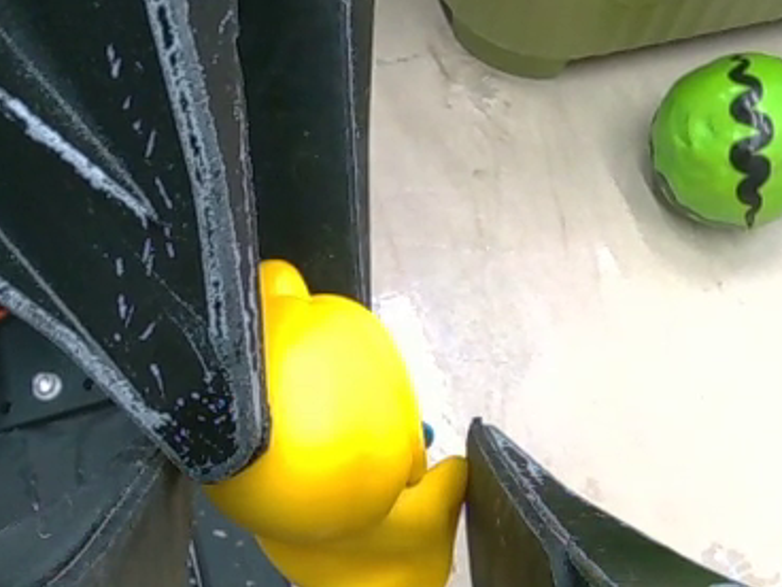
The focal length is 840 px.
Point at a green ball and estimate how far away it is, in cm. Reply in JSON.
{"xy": [742, 130], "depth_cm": 37.1}
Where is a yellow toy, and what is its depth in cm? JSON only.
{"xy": [343, 502], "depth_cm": 12.2}
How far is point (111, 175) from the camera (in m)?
0.10
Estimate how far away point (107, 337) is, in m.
0.11
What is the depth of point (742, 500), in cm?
38.1
